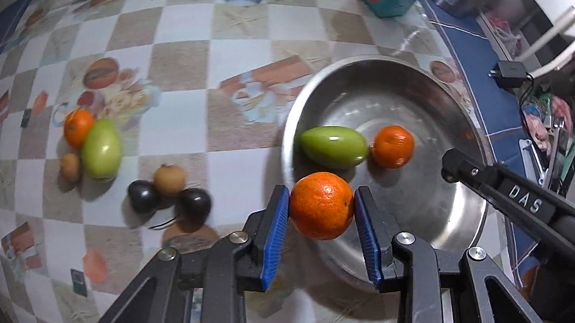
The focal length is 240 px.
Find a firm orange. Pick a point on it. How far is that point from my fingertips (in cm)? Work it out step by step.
Where the fingertips would meet: pixel (318, 191), depth ≈ 13.1 cm
Firm orange: pixel (321, 204), depth ≈ 11.2 cm
Forward = object depth − fingertip depth = 11.2 − 13.1 = -1.9 cm
Right of the fingertips ≈ 0.2 cm
Down from the fingertips ≈ 0.1 cm
Total distance = √(forward² + right² + down²) = √((-1.9)² + 0.2² + 0.1²) = 1.9 cm
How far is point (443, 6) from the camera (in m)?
0.422
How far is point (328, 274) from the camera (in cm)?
18.1
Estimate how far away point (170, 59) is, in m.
0.212
